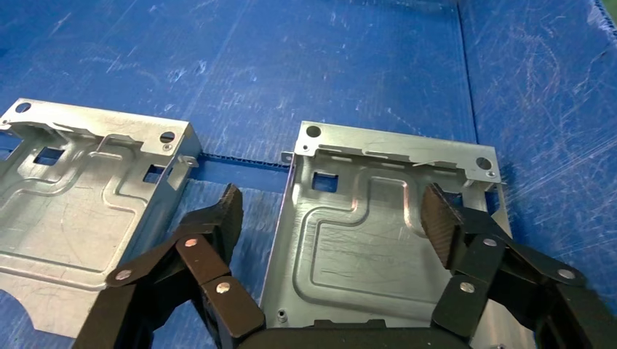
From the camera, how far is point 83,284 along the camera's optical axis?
0.390 ft

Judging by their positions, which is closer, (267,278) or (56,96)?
(267,278)

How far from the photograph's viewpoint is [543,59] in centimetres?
13.7

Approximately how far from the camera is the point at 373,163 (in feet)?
0.49

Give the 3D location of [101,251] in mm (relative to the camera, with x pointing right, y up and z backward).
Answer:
(-84, -30, -126)

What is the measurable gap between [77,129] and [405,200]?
0.15 m

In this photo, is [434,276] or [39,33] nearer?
[434,276]

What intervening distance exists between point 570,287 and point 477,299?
0.03m

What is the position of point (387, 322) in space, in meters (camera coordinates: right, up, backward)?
(0.028, -0.053, -0.116)

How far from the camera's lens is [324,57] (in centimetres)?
20.0

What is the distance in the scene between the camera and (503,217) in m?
0.13

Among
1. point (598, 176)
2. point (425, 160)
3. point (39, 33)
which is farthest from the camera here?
point (39, 33)

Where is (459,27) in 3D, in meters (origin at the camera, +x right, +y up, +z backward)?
(0.109, 0.110, -0.230)

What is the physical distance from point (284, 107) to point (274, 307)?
0.10 meters

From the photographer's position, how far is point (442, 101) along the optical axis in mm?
184

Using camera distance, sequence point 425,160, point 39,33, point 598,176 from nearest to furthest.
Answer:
point 598,176 < point 425,160 < point 39,33

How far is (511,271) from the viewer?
0.307ft

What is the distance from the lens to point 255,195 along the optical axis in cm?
14.3

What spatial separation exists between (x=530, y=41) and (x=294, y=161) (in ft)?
0.41

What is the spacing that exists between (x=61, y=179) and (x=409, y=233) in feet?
0.52

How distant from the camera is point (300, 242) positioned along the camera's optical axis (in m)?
0.13

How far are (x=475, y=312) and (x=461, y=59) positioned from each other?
0.604ft

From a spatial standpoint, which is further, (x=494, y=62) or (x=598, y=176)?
(x=494, y=62)
